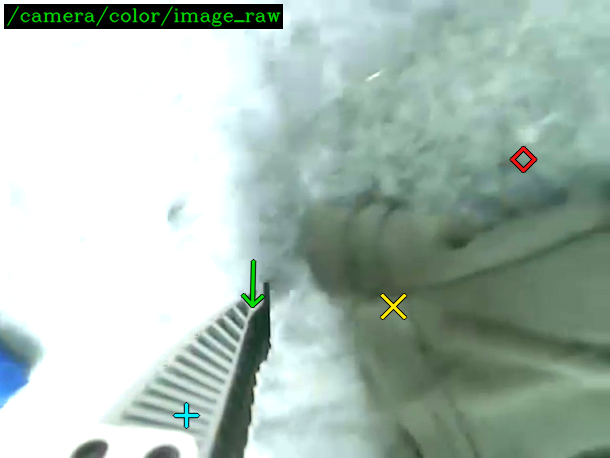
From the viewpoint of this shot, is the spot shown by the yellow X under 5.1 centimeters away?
No.

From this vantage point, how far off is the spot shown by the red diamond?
About 11.0 centimeters.

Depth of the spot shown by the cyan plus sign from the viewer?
About 8.1 centimeters.

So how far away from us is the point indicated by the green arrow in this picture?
About 11.6 centimeters.

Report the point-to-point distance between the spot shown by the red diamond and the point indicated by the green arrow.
About 8.0 centimeters.

